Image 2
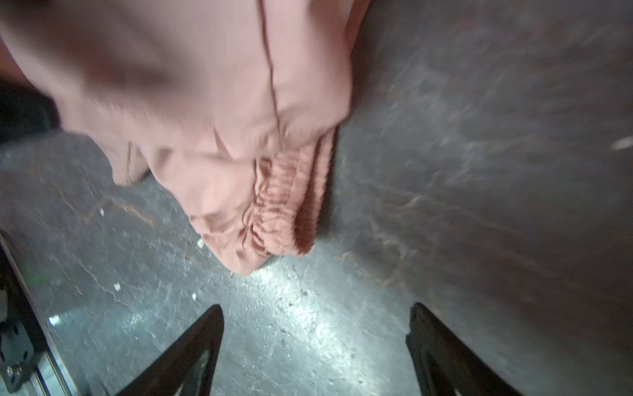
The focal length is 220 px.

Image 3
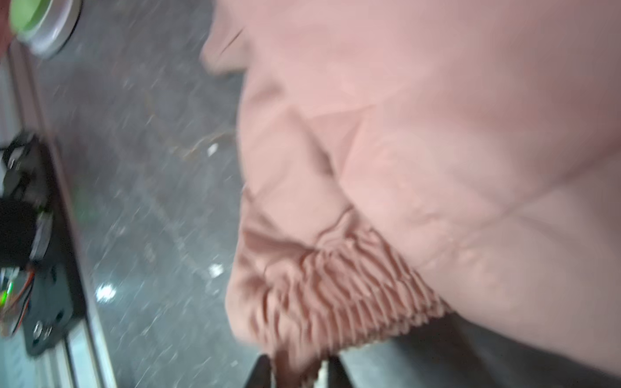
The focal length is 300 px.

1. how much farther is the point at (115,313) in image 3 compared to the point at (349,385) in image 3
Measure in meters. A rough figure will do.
0.14 metres
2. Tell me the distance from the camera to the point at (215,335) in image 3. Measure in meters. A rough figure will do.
0.18 metres
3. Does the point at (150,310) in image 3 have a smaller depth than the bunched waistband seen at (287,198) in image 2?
no
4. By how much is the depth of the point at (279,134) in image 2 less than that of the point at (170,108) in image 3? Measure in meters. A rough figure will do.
0.10 metres
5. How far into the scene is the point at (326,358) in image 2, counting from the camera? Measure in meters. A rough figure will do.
0.16 metres
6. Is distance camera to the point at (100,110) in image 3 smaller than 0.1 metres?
no
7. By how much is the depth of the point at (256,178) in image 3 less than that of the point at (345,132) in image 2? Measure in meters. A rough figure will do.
0.02 metres
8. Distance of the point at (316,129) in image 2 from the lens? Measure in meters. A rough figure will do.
0.14 metres
